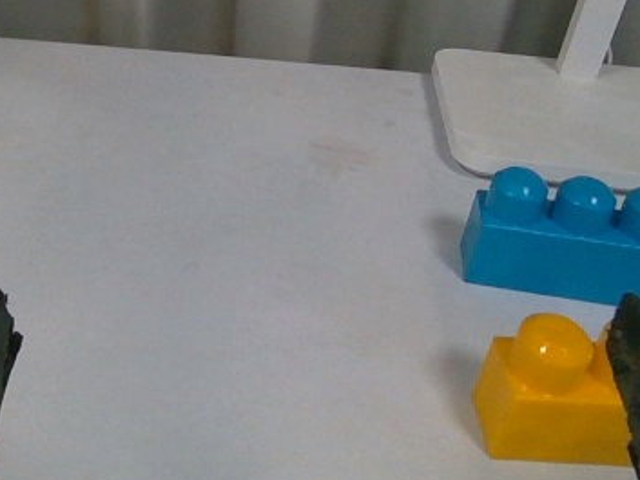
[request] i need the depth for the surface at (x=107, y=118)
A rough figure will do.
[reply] Looks like 48 centimetres.
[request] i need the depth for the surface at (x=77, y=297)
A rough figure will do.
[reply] Looks like 34 centimetres.
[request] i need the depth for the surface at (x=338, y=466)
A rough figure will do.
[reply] Looks like 29 centimetres.
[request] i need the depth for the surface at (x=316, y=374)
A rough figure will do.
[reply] Looks like 32 centimetres.
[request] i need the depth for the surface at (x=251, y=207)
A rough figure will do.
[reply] Looks like 42 centimetres.
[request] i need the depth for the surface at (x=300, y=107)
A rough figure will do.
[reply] Looks like 52 centimetres.
